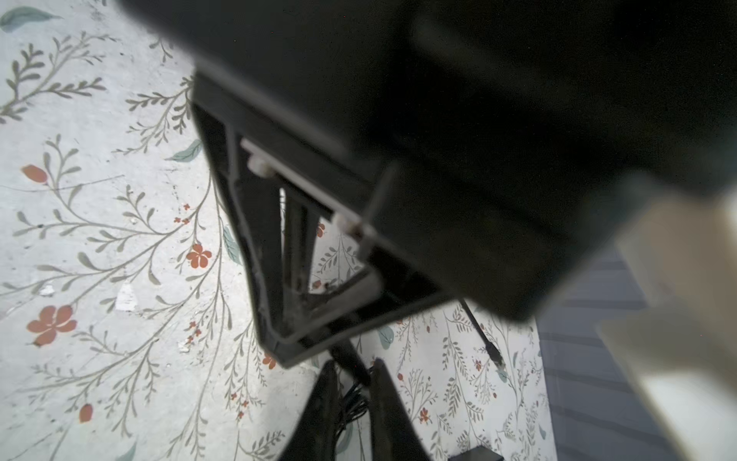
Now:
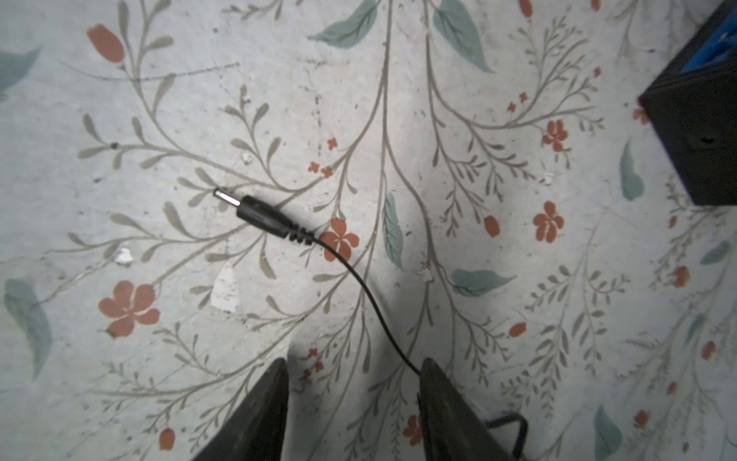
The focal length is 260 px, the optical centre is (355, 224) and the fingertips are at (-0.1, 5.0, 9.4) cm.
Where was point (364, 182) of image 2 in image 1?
[209, 223]
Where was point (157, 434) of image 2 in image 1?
[77, 411]
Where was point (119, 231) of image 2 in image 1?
[44, 275]
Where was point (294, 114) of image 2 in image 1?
[161, 195]
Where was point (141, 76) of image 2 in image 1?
[59, 187]
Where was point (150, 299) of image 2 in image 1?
[69, 314]
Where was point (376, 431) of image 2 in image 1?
[244, 366]
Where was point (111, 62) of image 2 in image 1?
[38, 182]
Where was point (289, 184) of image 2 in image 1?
[163, 230]
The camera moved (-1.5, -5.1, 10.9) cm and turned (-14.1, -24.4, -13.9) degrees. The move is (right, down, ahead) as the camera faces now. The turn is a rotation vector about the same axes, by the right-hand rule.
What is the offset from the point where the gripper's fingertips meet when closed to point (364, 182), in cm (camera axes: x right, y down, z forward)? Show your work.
Same point in image 1: (209, 223)
Lens distortion: small, but non-square pixels can throw off triangulation
Depth ≈ 9.9 cm
Right of the camera = (x − centre x) × depth / focal length = (364 − 355) × 9.9 / 260 = 0.3 cm
Down from the camera = (y − centre y) × depth / focal length = (182 − 224) × 9.9 / 260 = -1.6 cm
Offset = (right, down, depth) − fingertips = (0.3, -1.6, 9.9) − (-0.1, 5.0, 9.4) = (0.4, -6.6, 0.5) cm
Is that point where the fingertips would close? no
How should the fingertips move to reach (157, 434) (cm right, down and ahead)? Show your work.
Same point in image 1: (77, 411)
Lens distortion: small
Corrected for the turn = (77, 411) rotated by (14.1, 24.4, 13.9) degrees = (243, 258)
Disparity in y = 258 − 434 = -176 px
Pixels from centre = 258 − 224 = 34 px
Depth = (focal length × move down − pixels from centre × move ahead) / disparity = (260 × (-5.1) − 34 × 10.9) / (-176) = (-1326 − 370.6) / (-176) = -1696.6 / (-176) = 9.6 cm
Right of the camera ≈ -7.4 cm
Down from the camera ≈ 7.3 cm
Offset = (right, down, depth) − fingertips = (-7.4, 7.3, 9.6) − (-0.1, 5.0, 9.4) = (-7.3, 2.3, 0.2) cm
Is that point where the fingertips would close? no
